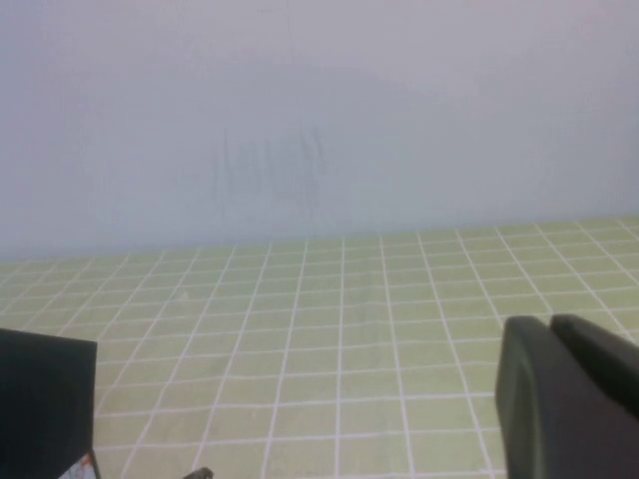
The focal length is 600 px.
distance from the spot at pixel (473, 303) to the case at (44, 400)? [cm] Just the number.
37.2

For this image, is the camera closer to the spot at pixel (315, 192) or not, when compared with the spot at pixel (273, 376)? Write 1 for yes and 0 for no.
0

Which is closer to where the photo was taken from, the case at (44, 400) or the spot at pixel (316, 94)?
case at (44, 400)

